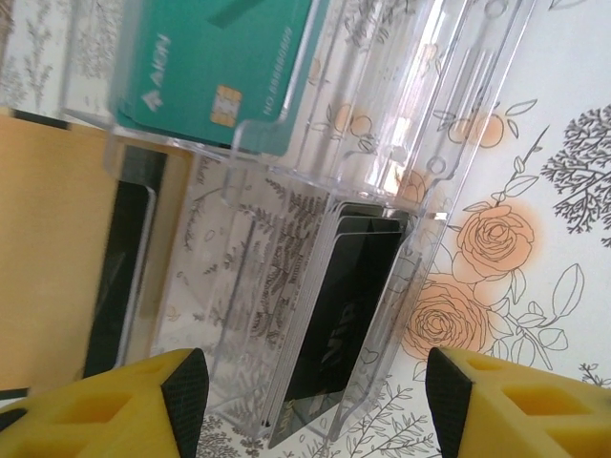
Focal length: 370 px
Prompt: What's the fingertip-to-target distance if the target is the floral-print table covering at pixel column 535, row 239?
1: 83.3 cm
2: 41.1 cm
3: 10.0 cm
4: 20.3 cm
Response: 3

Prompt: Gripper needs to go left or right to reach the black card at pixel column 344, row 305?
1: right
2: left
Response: 1

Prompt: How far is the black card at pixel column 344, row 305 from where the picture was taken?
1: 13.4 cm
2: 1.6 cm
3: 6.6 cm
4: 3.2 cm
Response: 1

